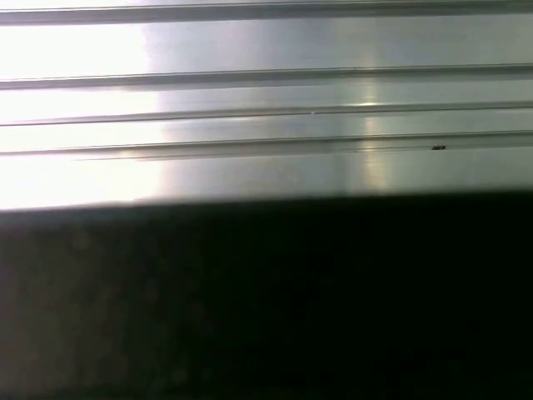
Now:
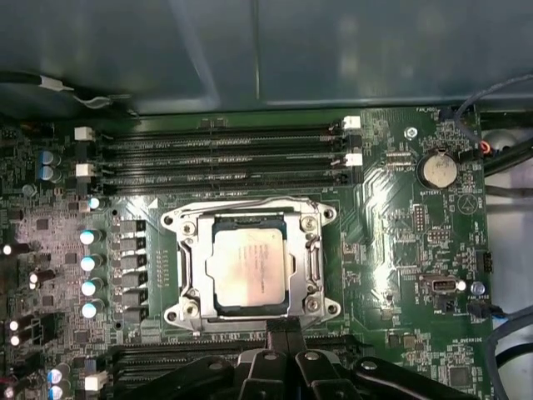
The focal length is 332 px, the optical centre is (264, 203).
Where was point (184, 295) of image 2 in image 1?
out of view
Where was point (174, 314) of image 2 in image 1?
out of view
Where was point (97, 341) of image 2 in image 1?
out of view
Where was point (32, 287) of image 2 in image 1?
out of view
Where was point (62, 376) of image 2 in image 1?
out of view
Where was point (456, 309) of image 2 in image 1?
out of view
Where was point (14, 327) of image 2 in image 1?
out of view
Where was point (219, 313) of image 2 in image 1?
out of view
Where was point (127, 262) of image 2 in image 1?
out of view
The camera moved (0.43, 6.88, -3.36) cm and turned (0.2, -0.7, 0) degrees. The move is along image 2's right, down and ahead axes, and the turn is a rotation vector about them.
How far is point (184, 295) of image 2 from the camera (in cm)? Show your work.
Match in image 1: out of view, so can't triangulate
Depth ≈ 18.9 cm
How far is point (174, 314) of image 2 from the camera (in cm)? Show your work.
Match in image 1: out of view, so can't triangulate
Depth ≈ 19.3 cm
